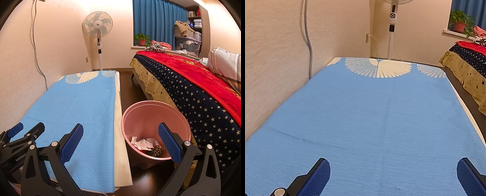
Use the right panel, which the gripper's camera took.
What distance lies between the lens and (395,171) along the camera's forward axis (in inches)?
8.37

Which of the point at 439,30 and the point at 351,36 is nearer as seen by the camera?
the point at 351,36

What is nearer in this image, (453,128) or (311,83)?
(453,128)

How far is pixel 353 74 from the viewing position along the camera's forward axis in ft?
1.804

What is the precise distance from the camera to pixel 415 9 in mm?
1393

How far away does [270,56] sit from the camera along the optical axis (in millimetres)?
304

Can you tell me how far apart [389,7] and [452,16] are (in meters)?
0.757

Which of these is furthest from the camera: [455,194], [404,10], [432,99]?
[404,10]

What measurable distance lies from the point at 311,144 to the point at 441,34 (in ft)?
5.528

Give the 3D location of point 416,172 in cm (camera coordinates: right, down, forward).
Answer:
(7.3, 11.0, 20.8)

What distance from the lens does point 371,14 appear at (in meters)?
1.370

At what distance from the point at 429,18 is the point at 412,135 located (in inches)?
60.77

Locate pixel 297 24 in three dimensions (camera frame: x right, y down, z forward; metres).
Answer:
(-0.192, -0.199, 0.373)

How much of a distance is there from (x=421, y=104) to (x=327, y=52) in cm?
42.7

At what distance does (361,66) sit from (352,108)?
287mm

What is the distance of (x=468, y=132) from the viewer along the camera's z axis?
26.9 cm

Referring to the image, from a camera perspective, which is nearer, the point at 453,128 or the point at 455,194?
the point at 455,194

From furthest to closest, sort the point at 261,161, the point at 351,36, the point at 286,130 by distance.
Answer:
the point at 351,36 > the point at 286,130 > the point at 261,161

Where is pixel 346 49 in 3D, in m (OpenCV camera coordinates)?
(-0.111, -0.271, 0.867)

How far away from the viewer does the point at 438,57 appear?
1591 millimetres

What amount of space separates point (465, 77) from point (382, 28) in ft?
3.410

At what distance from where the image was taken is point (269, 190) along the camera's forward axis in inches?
6.71

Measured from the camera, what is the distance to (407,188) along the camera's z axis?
0.609ft
